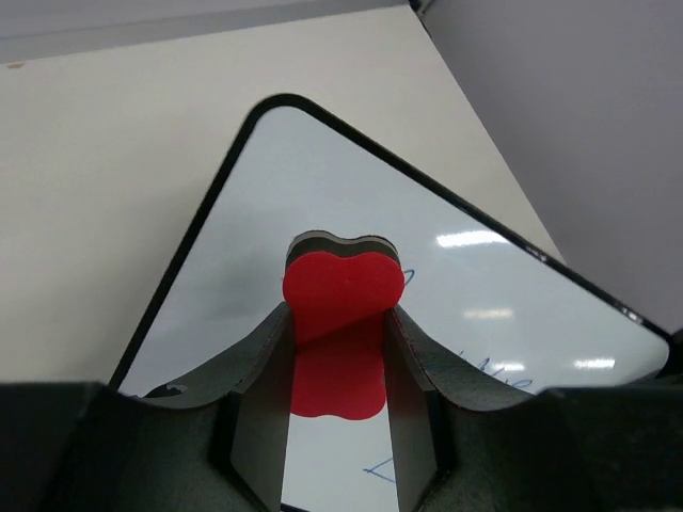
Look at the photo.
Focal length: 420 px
How far is the board located at (320, 171) from me, looking through this camera, in centimeters? Digits only. Answer: 19.2
Along the viewing direction, how far away is the small red eraser located at (342, 280), in centimeters? Digits only. Answer: 13.2
Let me know the depth of the surface at (448, 101). I need it in centimeters. Digits only. Answer: 48.8
What's the z-distance of the surface at (141, 222) from the camera, in centimeters? Digits only. Answer: 29.5
